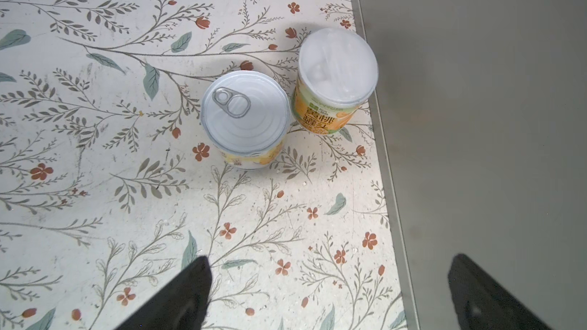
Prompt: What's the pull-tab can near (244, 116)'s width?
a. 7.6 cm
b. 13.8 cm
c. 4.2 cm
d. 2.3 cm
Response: a

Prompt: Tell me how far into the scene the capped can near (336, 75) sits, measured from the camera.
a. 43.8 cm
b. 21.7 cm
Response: b

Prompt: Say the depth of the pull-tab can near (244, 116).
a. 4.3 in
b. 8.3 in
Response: b

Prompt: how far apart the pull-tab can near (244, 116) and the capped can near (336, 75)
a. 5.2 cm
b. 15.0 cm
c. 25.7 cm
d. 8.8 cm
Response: d

